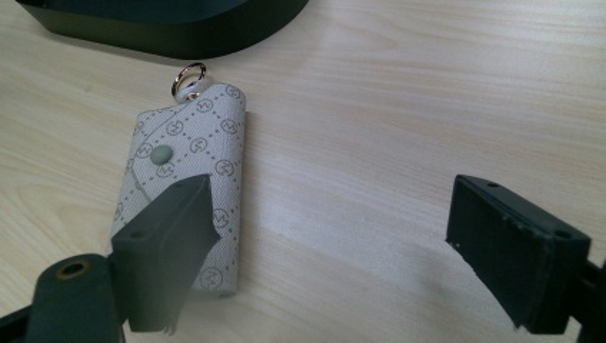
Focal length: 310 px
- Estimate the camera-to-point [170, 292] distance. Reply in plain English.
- I'd estimate 3 inches.
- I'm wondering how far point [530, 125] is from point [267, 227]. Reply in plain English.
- Around 5 inches, point to point.
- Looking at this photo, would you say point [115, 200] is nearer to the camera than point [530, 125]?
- Nope.
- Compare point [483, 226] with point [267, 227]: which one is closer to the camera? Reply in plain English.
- Point [483, 226] is closer.
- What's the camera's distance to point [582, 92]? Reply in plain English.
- It's 6 inches away.
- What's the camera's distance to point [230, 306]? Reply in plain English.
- 5 inches from the camera.
